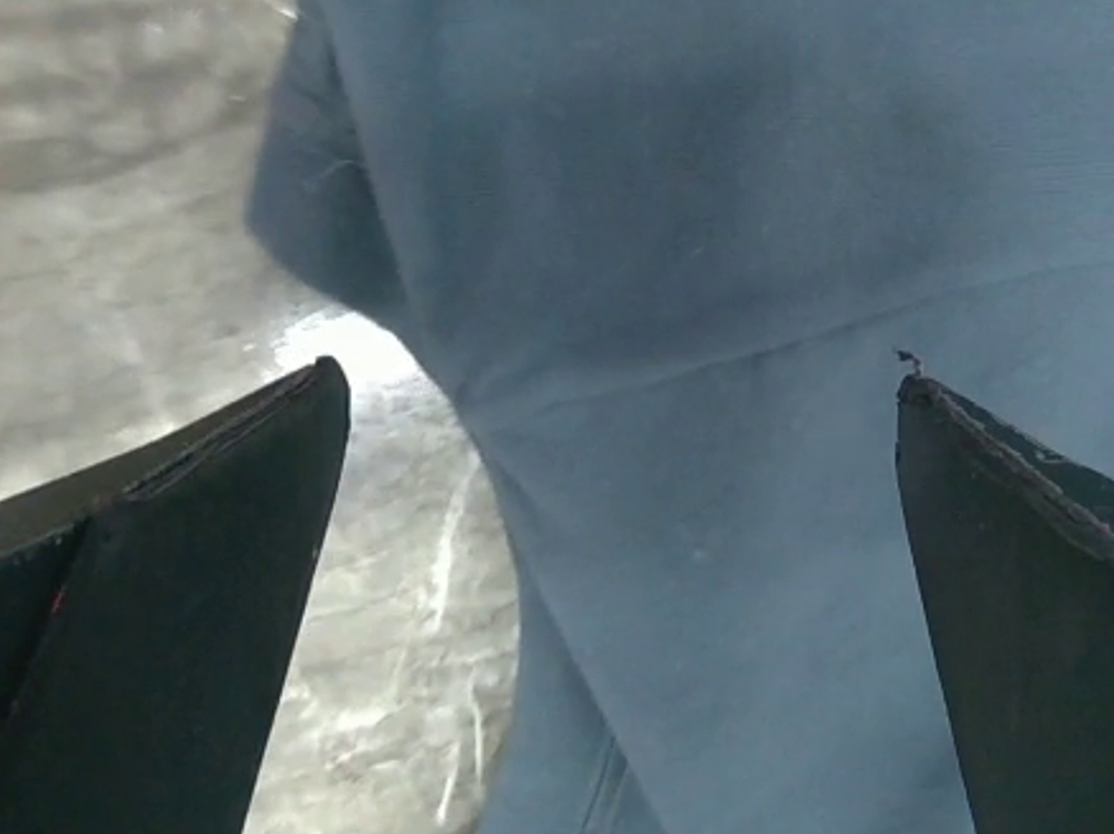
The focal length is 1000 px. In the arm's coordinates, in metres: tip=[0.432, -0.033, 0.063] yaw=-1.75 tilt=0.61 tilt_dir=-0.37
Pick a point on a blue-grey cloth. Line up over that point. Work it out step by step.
Blue-grey cloth: pixel (1077, 105)
Going straight down, the gripper lands at: (598, 300)
Error right in the picture ~ 0.093 m
Error up in the picture ~ 0.038 m
Picture right, in the arm's axes = (cos(yaw), sin(yaw)) = (cos(-1.75), sin(-1.75)) = (-0.178, -0.984)
Picture up, in the arm's axes = (-sin(yaw), cos(yaw)) = (0.984, -0.178)
Move = error right * picture right + error up * picture up = 0.093 * (-0.178, -0.984) + 0.038 * (0.984, -0.178) = (0.021, -0.098) m
Goal = tip + move = (0.432, -0.033) + (0.021, -0.098) = (0.453, -0.131) m
Distance to move = sqrt(0.021**2 + (-0.098)**2) = 0.100 m
Lined up before moving (within 0.02 m)? 0.100 >= 0.02, so no
